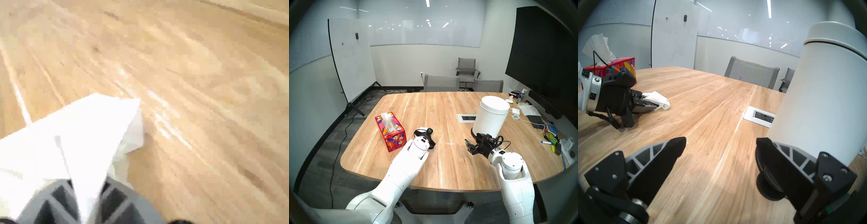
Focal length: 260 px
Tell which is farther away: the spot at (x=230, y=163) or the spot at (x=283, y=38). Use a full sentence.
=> Between the spot at (x=230, y=163) and the spot at (x=283, y=38), the greater distance from the camera belongs to the spot at (x=283, y=38).
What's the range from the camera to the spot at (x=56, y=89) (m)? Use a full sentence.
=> The estimated depth of the spot at (x=56, y=89) from the camera is 0.181 m.
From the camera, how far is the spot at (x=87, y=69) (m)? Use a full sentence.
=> The spot at (x=87, y=69) appears at a camera distance of 0.187 m.
